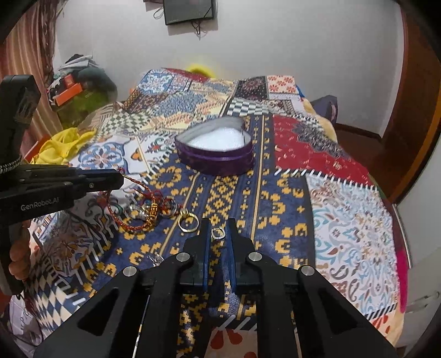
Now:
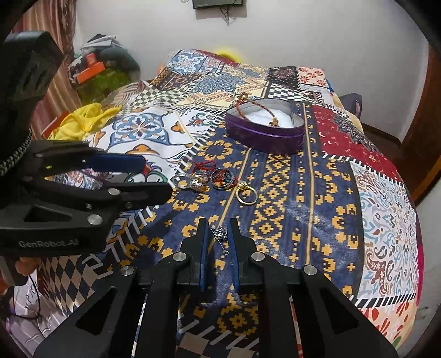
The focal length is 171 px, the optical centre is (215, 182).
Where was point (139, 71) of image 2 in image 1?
[116, 90]
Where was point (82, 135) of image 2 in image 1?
[60, 161]
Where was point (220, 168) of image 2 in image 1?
[167, 196]
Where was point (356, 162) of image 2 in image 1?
[314, 174]
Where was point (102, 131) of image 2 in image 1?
[70, 164]
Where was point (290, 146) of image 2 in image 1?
[240, 166]
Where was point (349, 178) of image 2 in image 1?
[301, 194]
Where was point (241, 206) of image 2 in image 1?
[182, 234]
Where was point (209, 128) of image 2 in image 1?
[164, 154]
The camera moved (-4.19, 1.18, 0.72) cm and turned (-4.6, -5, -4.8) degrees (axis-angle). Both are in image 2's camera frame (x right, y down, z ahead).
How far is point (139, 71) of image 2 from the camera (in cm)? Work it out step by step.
Same point in image 1: (116, 90)
Lens distortion: too large to triangulate
Estimated depth ≈ 139.4 cm
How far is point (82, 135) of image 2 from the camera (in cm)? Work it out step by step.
Same point in image 1: (60, 161)
Lens distortion: too large to triangulate
Estimated depth ≈ 48.6 cm
